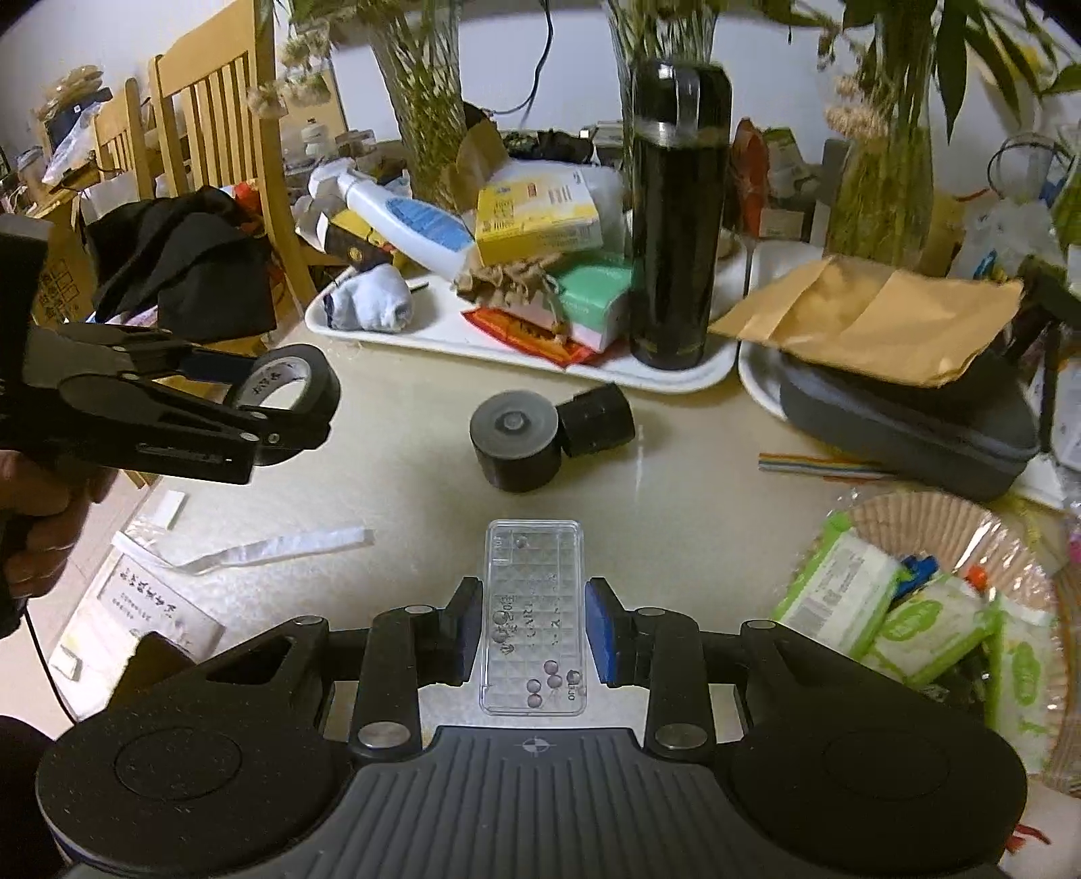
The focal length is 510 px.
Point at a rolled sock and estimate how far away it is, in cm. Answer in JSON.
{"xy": [375, 305], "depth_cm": 44.2}
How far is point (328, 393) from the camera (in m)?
0.239
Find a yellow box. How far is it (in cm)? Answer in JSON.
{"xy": [538, 216], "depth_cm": 36.9}
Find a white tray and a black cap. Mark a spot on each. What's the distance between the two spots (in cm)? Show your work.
White tray: at (473, 342), depth ≈ 44.0 cm
Black cap: at (598, 420), depth ≈ 32.8 cm
Difference across the image ≈ 12.5 cm
Depth difference = 44.0 − 32.8 = 11.2 cm
Distance = √(difference across the image² + depth difference²) = √(12.5² + 11.2²) = 16.8 cm
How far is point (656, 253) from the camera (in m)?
0.327
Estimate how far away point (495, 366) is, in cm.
42.4
